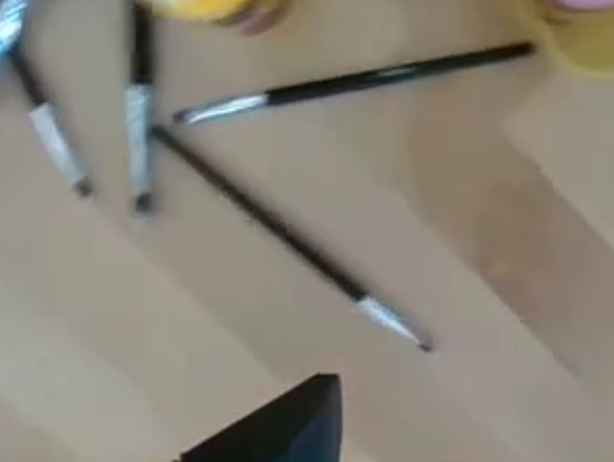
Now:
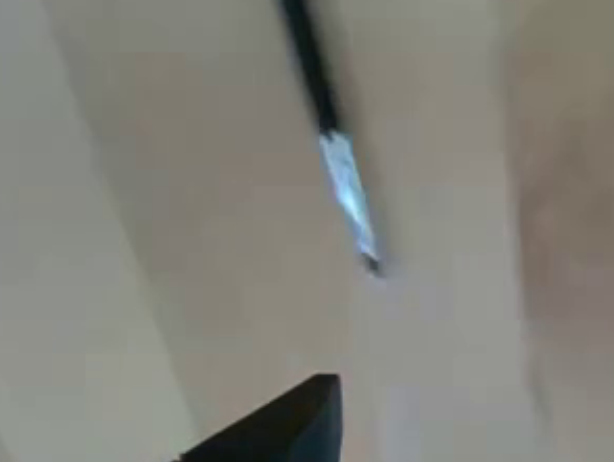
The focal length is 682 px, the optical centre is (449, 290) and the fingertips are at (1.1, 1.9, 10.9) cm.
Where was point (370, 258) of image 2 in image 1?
[422, 346]
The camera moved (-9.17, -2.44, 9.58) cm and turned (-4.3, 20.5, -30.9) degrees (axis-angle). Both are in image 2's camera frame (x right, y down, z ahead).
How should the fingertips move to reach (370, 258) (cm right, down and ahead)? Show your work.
Match in image 1: (422, 346)
Lens distortion: small
Corrected for the turn = (422, 346) rotated by (4.3, -20.5, 30.9) degrees = (162, 207)
Shift in x = 162 - 370 = -208 px
Pixels from centre = 162 - 449 = -287 px
Depth = (focal length * move right - pixels from centre * move ahead) / shift = (682 * (-9.17) - (-287) * 9.58) / (-208) = (-6253.94 - (-2749.46)) / (-208) = -3504.48 / (-208) = 16.8 cm
Right of the camera = (x - centre x) * depth / focal length = (370 - 449) * 16.8 / 682 = -1.9 cm
Down from the camera = (y - centre y) * depth / focal length = (258 - 290) * 16.8 / 682 = -0.8 cm
Offset = (right, down, depth) - fingertips = (-1.9, -0.8, 16.8) - (1.1, 1.9, 10.9) = (-3.0, -2.7, 5.9) cm
Between the fingers? no
